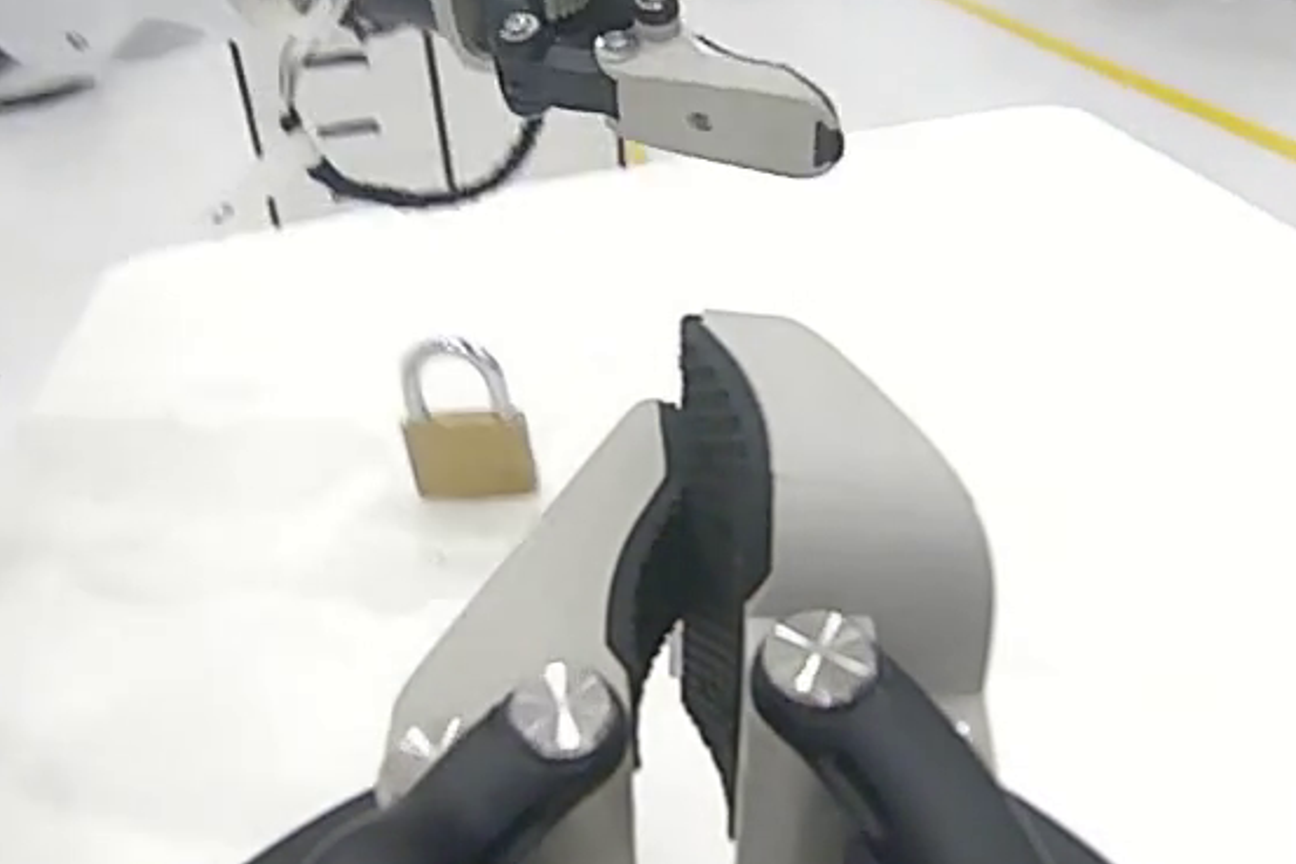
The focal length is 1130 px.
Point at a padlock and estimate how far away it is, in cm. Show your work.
Location: (474, 446)
Opposite edges: (401, 422), (522, 415)
Apparent span = √((522 − 401)² + (422 − 415)²) = 121 px
Real span ≈ 4.4 cm
Distance from the camera = focal length × real span ÷ apparent span = 1130 × 4.4 ÷ 121 = 41.1 cm
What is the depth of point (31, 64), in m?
0.313
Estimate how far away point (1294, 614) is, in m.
0.318
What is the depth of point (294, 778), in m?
0.299
